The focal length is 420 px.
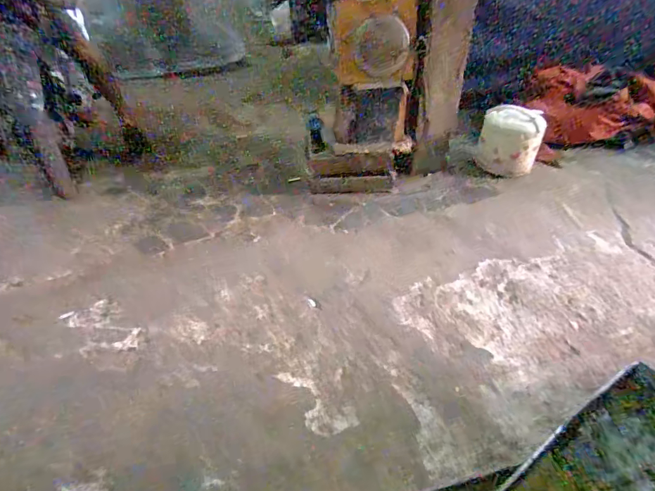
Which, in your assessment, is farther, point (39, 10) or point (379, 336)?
point (39, 10)

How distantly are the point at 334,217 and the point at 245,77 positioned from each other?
2.725ft

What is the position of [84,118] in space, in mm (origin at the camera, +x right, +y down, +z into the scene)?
(-999, -523, 1736)

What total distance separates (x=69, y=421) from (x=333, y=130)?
1.416 metres

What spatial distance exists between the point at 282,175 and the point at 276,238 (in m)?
0.537

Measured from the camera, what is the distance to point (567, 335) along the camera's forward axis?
1192 mm

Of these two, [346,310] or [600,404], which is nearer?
[600,404]

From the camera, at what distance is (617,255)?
145.8cm

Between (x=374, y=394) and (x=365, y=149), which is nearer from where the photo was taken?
(x=374, y=394)

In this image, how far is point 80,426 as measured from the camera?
3.030 ft

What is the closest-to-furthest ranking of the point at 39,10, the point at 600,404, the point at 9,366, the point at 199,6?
the point at 600,404, the point at 9,366, the point at 39,10, the point at 199,6

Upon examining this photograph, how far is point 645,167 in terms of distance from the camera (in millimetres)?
1947

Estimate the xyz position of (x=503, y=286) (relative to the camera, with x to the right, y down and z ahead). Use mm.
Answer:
(566, 131, 1354)

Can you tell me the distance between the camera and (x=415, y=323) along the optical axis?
3.996 ft

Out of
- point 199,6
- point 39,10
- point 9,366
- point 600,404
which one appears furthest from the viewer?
point 199,6

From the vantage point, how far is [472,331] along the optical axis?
1.195m

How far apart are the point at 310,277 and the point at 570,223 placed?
3.336ft

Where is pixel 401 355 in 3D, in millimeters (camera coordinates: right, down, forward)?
(199, 293, 1126)

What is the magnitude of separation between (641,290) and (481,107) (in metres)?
1.001

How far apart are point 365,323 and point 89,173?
4.301ft

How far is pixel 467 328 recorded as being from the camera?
1205 mm

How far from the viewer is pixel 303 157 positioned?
1.941 metres

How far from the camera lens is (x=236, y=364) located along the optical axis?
109.9cm
